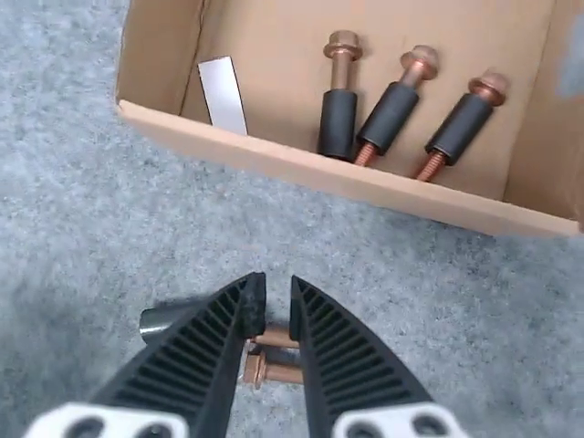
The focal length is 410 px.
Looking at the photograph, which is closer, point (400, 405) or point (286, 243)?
point (400, 405)

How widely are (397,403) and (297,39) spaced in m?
0.20

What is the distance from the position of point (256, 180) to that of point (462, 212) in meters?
0.11

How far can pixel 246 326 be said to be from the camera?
0.385 ft

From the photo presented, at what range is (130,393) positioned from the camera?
81 millimetres

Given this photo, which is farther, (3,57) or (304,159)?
(3,57)

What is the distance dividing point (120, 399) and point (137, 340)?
156 millimetres

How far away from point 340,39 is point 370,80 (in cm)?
2.7

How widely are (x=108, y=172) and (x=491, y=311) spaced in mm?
222

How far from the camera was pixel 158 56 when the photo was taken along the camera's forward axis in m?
0.19

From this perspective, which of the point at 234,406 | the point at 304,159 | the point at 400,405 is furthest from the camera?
the point at 234,406

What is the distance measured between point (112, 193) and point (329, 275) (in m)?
0.13

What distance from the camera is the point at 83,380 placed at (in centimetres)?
22.2

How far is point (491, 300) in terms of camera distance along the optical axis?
224 millimetres

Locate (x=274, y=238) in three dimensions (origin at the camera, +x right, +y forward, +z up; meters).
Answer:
(-0.015, 0.225, -0.011)

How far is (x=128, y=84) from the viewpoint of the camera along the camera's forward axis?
16.7cm

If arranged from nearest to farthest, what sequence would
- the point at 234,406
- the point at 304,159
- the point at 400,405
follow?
the point at 400,405 < the point at 304,159 < the point at 234,406

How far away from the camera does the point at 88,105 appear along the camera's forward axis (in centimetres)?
22.6

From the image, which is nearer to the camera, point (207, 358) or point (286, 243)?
point (207, 358)

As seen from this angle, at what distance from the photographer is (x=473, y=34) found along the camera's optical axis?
0.23 m

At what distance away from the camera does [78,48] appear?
22.7 cm

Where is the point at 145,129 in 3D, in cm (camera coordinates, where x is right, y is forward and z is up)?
(-6.5, 17.4, 3.8)

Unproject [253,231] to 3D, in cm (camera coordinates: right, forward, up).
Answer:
(-2.6, 22.5, -0.7)
